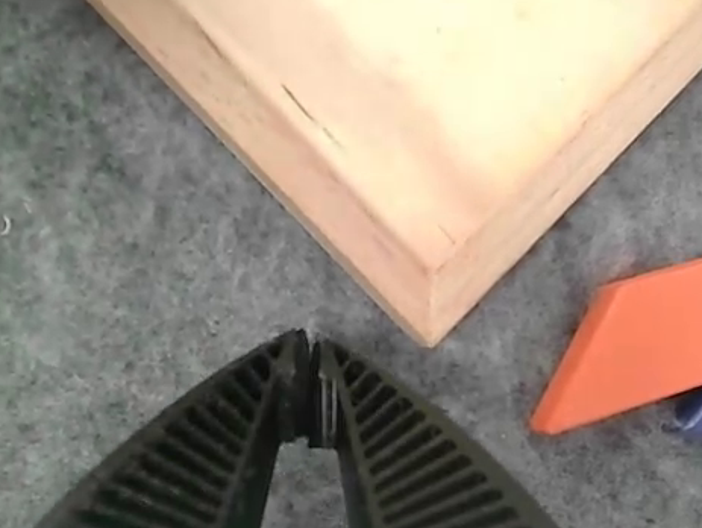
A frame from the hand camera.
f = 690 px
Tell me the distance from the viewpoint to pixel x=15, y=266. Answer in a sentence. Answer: From the viewpoint of this photo, pixel x=15, y=266 is 13 centimeters away.
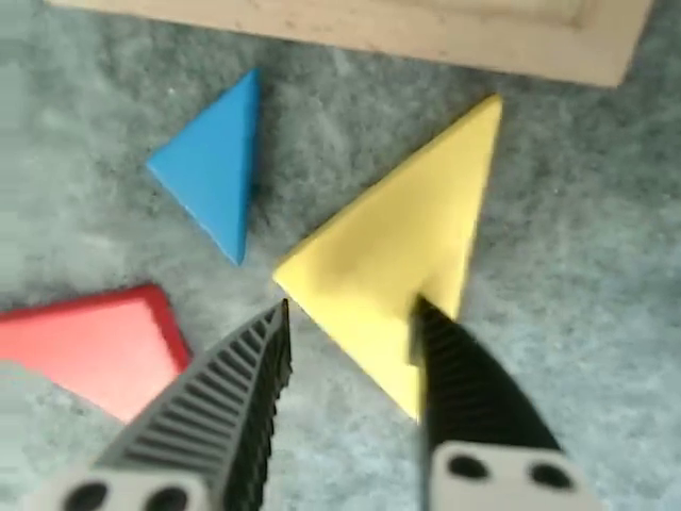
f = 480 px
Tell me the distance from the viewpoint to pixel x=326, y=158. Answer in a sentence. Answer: From the viewpoint of this photo, pixel x=326, y=158 is 11 centimeters away.
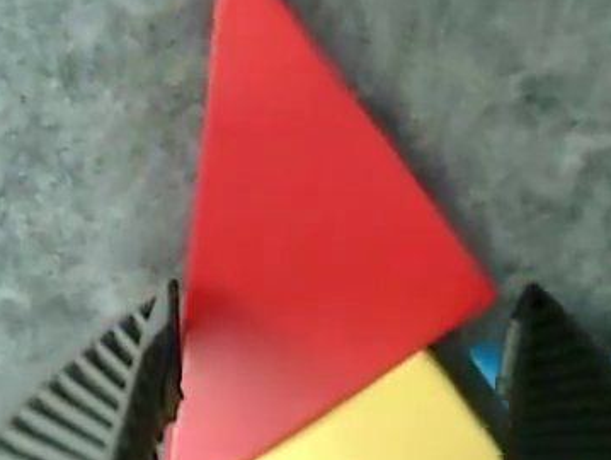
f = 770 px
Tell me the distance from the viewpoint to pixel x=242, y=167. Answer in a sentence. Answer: From the viewpoint of this photo, pixel x=242, y=167 is 11 centimeters away.
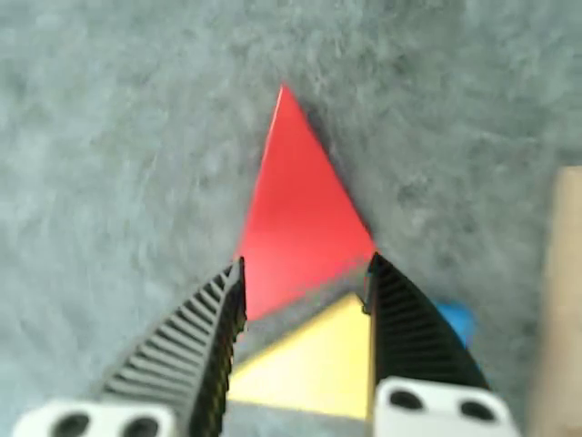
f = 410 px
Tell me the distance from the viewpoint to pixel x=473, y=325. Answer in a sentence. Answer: From the viewpoint of this photo, pixel x=473, y=325 is 15 centimeters away.
